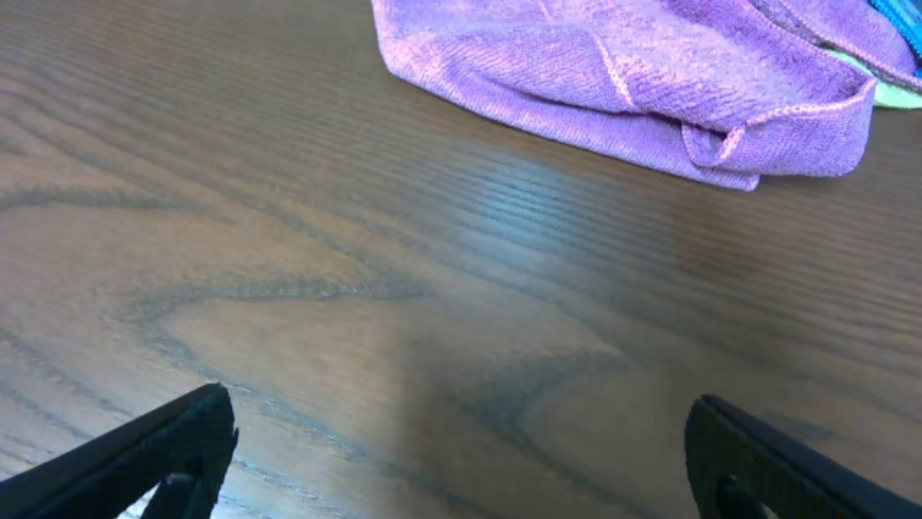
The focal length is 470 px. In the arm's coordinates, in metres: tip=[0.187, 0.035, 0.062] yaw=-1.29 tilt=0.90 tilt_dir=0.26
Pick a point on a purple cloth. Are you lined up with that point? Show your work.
Purple cloth: pixel (689, 87)
Where the gripper would land if it went straight down: (449, 455)
Gap right in the picture ≈ 0.095 m
Gap up in the picture ≈ 0.137 m
Picture right, in the arm's axes = (cos(yaw), sin(yaw)) = (cos(-1.29), sin(-1.29)) = (0.277, -0.961)
Picture up, in the arm's axes = (-sin(yaw), cos(yaw)) = (0.961, 0.277)
Move = gap right × picture right + gap up × picture up = 0.095 × (0.277, -0.961) + 0.137 × (0.961, 0.277) = (0.158, -0.053) m
Target = tip + move = (0.187, 0.035) + (0.158, -0.053) = (0.345, -0.018) m
Length of the move = √(0.158² + (-0.053)²) = 0.167 m
Lined up (within 0.02 m)? 0.167 ≥ 0.02, so no
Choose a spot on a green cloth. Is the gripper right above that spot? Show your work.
Green cloth: pixel (895, 95)
Where the gripper would land if it went straight down: (449, 455)
Gap right in the picture ≈ 0.226 m
Gap up in the picture ≈ 0.172 m
Picture right, in the arm's axes = (cos(yaw), sin(yaw)) = (cos(-1.29), sin(-1.29)) = (0.277, -0.961)
Picture up, in the arm's axes = (-sin(yaw), cos(yaw)) = (0.961, 0.277)
Move = gap right × picture right + gap up × picture up = 0.226 × (0.277, -0.961) + 0.172 × (0.961, 0.277) = (0.228, -0.170) m
Target = tip + move = (0.187, 0.035) + (0.228, -0.170) = (0.415, -0.135) m
Length of the move = √(0.228² + (-0.170)²) = 0.284 m
Lined up (within 0.02 m)? 0.284 ≥ 0.02, so no
